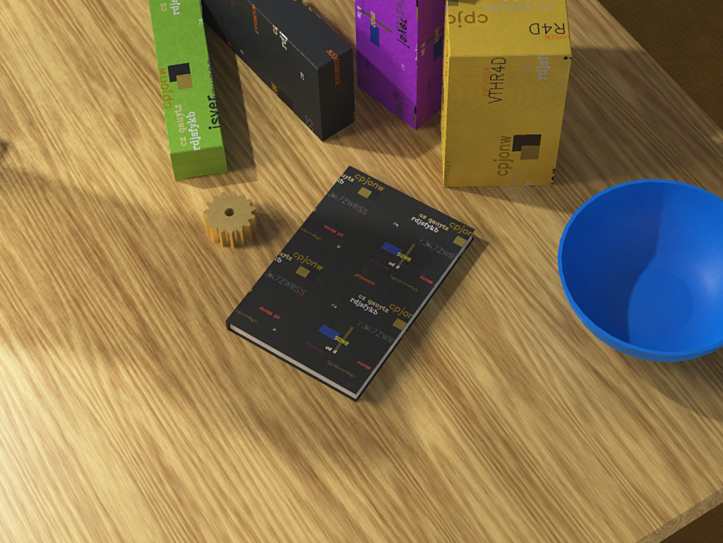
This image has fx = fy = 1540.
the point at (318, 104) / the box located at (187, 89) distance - 0.4 ft
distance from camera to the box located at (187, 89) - 4.2 ft
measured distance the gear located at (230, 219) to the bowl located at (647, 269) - 1.1 ft
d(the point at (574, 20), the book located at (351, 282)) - 1.1 ft
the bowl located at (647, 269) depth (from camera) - 4.0 ft
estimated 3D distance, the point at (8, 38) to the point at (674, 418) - 2.2 ft
